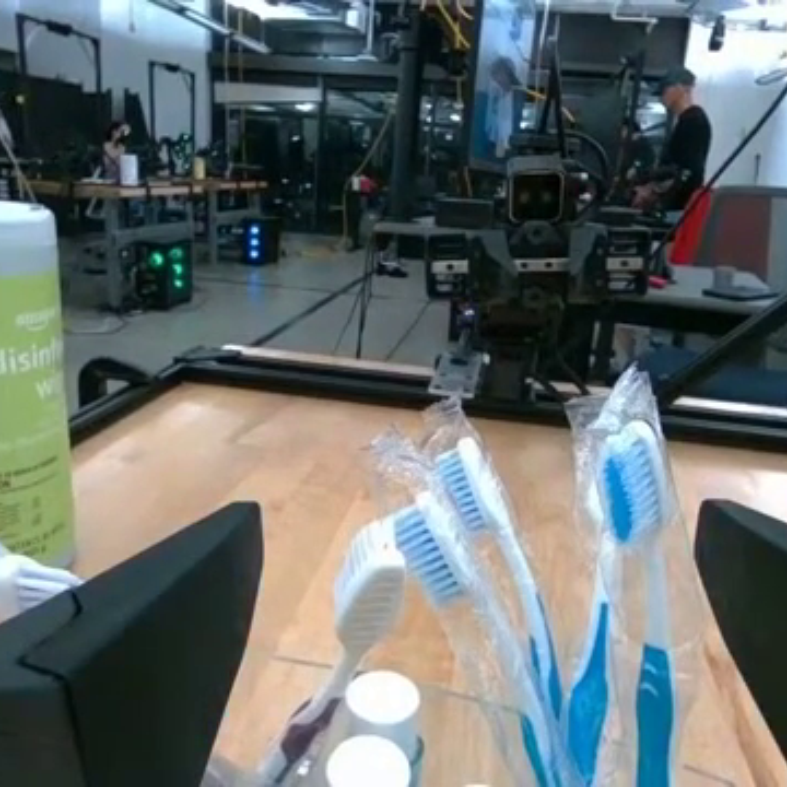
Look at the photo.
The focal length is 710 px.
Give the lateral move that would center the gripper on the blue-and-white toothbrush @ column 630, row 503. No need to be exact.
0.04 m to the right
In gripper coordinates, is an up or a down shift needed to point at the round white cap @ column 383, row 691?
down
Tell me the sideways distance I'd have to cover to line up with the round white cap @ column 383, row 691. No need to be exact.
0.02 m to the left
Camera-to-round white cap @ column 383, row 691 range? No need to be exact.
0.21 m
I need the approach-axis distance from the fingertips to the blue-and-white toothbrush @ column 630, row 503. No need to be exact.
0.05 m
